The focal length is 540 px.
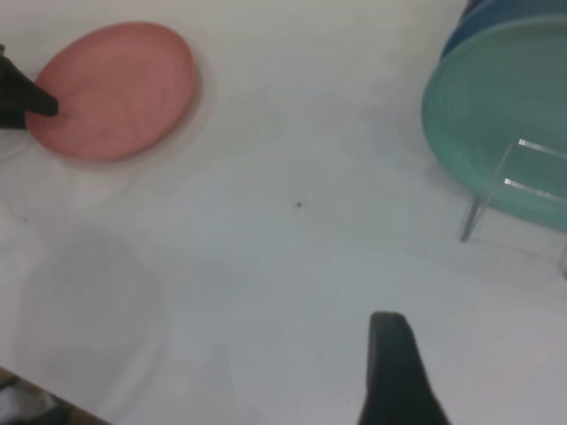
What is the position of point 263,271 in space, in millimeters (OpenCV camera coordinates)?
(-14, 49, 481)

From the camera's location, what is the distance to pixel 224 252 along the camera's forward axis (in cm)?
49.8

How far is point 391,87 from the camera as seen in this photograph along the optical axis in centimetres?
55.5

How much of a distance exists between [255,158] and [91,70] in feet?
0.818

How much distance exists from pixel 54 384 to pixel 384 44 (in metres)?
0.467

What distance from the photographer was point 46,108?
0.604 m

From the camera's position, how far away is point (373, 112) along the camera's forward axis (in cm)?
54.4

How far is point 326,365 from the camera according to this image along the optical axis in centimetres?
43.1

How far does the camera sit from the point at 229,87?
599 millimetres

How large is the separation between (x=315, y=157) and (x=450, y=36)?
179 mm

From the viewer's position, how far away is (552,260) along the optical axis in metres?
0.436

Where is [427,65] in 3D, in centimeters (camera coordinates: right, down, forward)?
(15.3, -15.7, 55.9)

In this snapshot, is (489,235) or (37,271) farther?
(37,271)

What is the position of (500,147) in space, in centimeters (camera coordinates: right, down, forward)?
(17.6, -5.5, 42.9)

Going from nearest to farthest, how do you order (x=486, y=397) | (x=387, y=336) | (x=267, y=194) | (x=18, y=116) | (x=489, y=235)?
1. (x=387, y=336)
2. (x=486, y=397)
3. (x=489, y=235)
4. (x=267, y=194)
5. (x=18, y=116)

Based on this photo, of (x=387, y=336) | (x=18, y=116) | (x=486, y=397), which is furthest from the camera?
(x=18, y=116)

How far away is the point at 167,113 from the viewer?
1.927 feet

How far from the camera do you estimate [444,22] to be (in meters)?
0.583

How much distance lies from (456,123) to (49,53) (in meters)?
0.521

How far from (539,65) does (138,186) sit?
0.379 metres

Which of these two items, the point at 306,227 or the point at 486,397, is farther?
the point at 306,227

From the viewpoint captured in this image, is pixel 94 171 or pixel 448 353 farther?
pixel 94 171

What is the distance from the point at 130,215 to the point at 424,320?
0.298 meters
